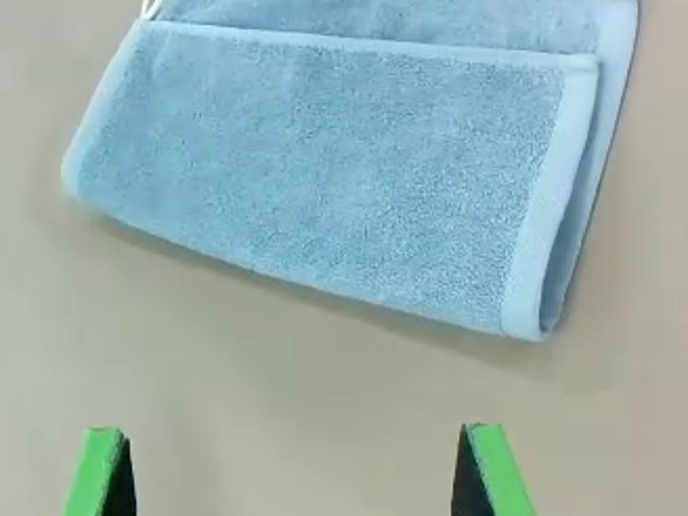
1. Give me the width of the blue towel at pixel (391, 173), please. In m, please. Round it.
0.15 m.
